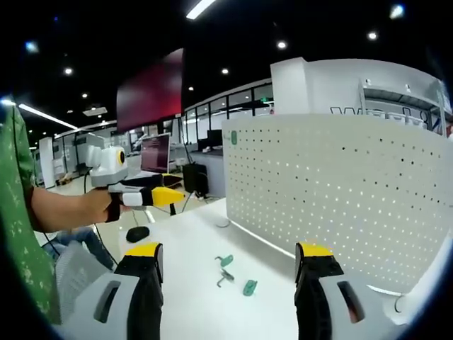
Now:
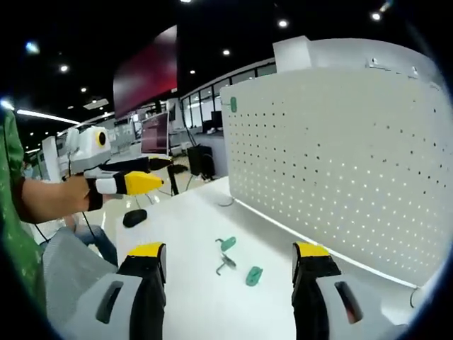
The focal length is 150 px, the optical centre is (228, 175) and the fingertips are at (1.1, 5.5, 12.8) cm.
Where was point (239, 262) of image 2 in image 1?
[237, 275]
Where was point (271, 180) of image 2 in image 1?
[265, 206]
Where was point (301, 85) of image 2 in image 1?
[297, 127]
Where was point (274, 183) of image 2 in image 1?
[267, 209]
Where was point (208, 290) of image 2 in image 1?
[208, 300]
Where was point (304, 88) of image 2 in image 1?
[298, 131]
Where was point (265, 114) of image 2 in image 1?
[263, 149]
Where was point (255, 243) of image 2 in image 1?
[251, 260]
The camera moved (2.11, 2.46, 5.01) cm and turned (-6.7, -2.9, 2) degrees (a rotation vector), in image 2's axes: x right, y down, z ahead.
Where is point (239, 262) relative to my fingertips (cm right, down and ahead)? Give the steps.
Match in image 1: (237, 275)
Lens distortion: too large to triangulate
Depth by eye ≈ 28.2 cm
Right of the camera ≈ 2.3 cm
Down from the camera ≈ 18.6 cm
From the fingertips = (right, down, depth) − fingertips = (2.3, 18.6, 28.2) − (1.1, 5.5, 12.8) = (1.2, 13.1, 15.4) cm
Is that point where the fingertips would close? no
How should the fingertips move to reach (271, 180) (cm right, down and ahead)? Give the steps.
Match in image 1: (265, 206)
Lens distortion: small
Corrected for the turn = (265, 206) rotated by (6.7, 2.9, -2) degrees = (273, 187)
Shift in y = 187 − 180 = 7 px, too small to triangulate
Depth by eye ≈ 35.4 cm
Right of the camera ≈ 10.4 cm
Down from the camera ≈ 1.4 cm
From the fingertips = (right, down, depth) − fingertips = (10.4, 1.4, 35.4) − (1.1, 5.5, 12.8) = (9.3, -4.1, 22.6) cm
Is that point where the fingertips would close? no
